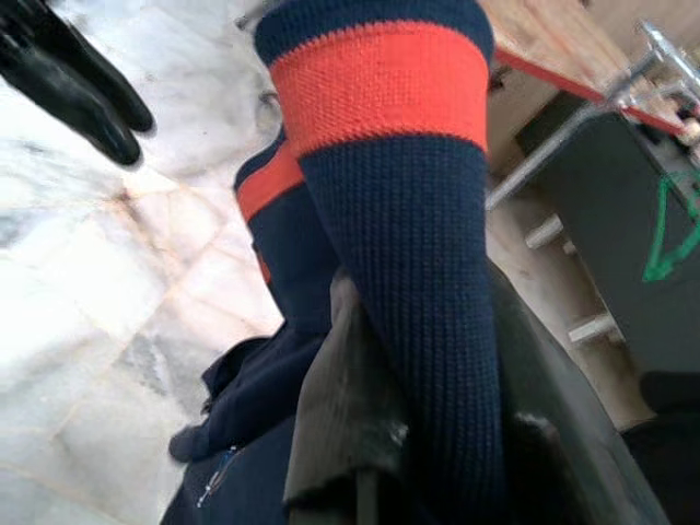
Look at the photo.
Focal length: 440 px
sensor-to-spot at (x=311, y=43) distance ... 6.1 centimetres
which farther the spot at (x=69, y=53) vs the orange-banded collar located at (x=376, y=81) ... the spot at (x=69, y=53)
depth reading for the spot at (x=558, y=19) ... 89.5 centimetres
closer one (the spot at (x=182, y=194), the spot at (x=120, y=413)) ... the spot at (x=120, y=413)
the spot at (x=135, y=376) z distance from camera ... 81.0 centimetres
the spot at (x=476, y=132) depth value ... 6.2 centimetres
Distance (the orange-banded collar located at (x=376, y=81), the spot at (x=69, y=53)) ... 24.3 centimetres
